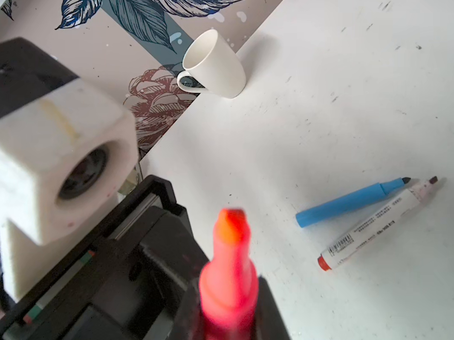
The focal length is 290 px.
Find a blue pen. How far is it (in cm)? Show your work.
Pixel: (369, 194)
Opposite edges: (297, 221), (409, 180)
Size in the image = sqrt((409 - 297)**2 + (221 - 180)**2) = 119 px
Actual size ~ 11.7 cm
Depth = focal length * actual size / size in the image = 290 * 11.7 / 119 = 28.5 cm
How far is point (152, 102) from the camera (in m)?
0.670
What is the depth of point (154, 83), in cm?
65.3
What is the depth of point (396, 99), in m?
0.331
